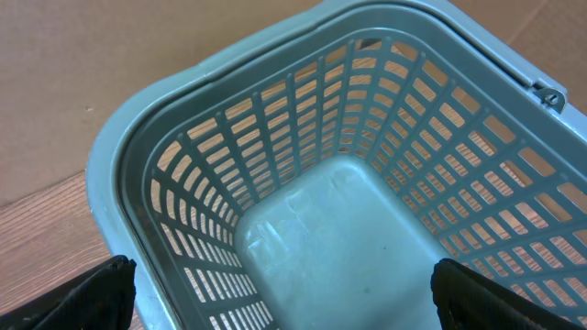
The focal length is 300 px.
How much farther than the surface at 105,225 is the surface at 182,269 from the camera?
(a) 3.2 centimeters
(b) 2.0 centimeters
a
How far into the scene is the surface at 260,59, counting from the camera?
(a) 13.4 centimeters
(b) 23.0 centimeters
b
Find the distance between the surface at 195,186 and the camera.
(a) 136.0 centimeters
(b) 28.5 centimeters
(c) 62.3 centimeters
b
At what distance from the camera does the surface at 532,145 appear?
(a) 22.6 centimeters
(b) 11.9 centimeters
a
